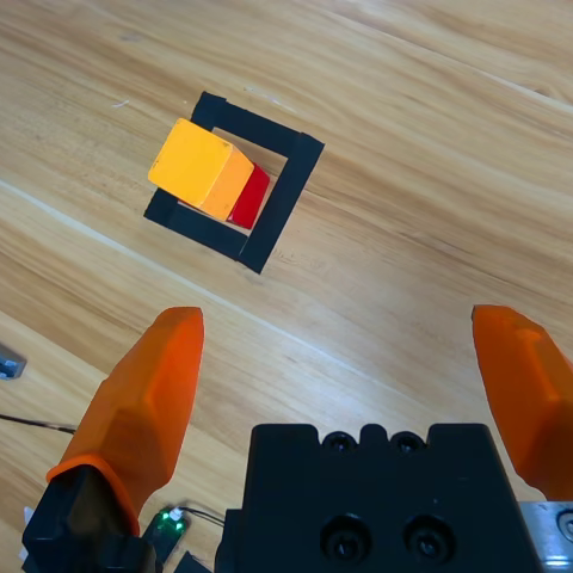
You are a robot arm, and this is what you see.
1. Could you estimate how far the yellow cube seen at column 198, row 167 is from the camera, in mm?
It's roughly 258 mm from the lens.
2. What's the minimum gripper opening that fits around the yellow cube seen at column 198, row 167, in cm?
roughly 4.9 cm
